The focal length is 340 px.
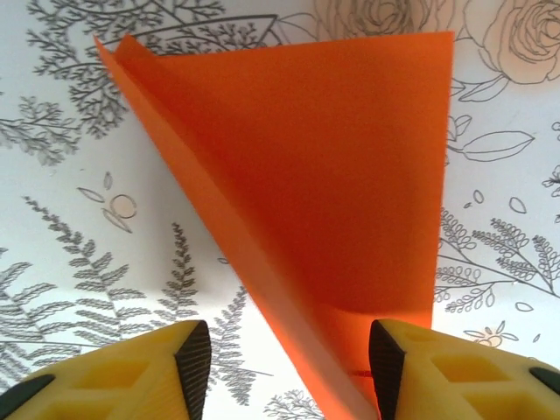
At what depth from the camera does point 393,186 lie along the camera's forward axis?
9.8 centimetres

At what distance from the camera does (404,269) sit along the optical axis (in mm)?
105

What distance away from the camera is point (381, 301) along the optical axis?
0.108m

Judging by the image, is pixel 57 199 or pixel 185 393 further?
pixel 57 199

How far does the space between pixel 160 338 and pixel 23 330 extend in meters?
0.067

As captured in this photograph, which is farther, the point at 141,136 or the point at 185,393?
the point at 141,136

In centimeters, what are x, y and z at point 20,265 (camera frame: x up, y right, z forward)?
(-1.7, -8.2, 10.5)

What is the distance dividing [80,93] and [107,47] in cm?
1.4

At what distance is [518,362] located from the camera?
0.214 feet

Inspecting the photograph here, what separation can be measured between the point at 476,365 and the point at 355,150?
0.058m

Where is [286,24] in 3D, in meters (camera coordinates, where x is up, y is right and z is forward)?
(0.048, 0.001, 0.088)

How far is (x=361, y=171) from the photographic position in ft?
0.316

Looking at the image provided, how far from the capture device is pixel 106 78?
90 mm

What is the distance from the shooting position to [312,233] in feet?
0.332

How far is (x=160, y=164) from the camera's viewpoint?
9.7 centimetres

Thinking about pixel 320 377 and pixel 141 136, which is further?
pixel 320 377

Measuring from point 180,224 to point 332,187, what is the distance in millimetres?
47

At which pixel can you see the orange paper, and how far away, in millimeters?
(333, 175), 97 millimeters
